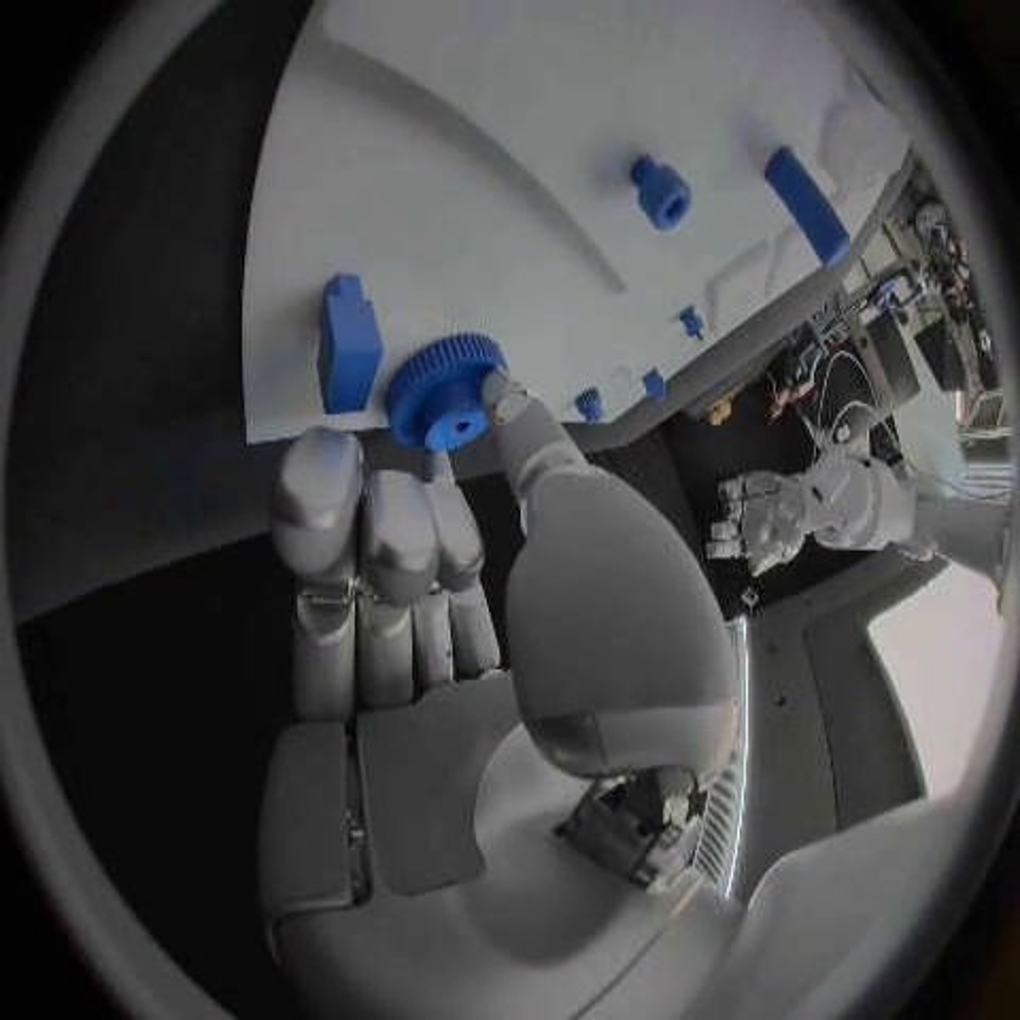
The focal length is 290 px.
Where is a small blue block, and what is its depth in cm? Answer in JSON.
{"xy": [349, 338], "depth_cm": 5.7}
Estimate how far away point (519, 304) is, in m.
0.11
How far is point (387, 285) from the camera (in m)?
0.07
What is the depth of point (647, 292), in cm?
12.9
